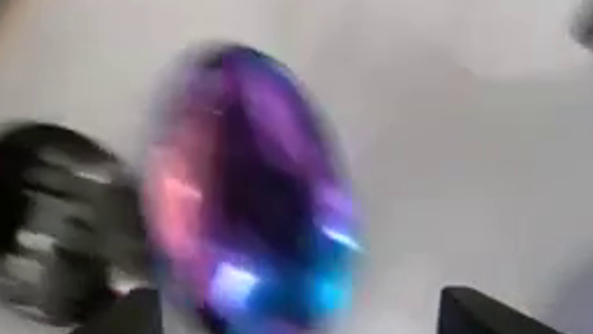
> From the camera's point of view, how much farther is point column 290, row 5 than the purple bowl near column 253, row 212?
Taking the purple bowl near column 253, row 212 as the reference, point column 290, row 5 is farther away by 7.2 cm.
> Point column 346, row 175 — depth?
From where the picture was taken, point column 346, row 175 is about 18.0 cm away.
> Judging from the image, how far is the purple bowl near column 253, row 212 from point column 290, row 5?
The straight-line distance between the purple bowl near column 253, row 212 and point column 290, row 5 is 8.7 cm.
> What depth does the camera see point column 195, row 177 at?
The distance between the lens and point column 195, row 177 is 12.1 cm.
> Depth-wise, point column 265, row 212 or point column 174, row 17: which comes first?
For point column 265, row 212 versus point column 174, row 17, closer to the camera is point column 265, row 212.
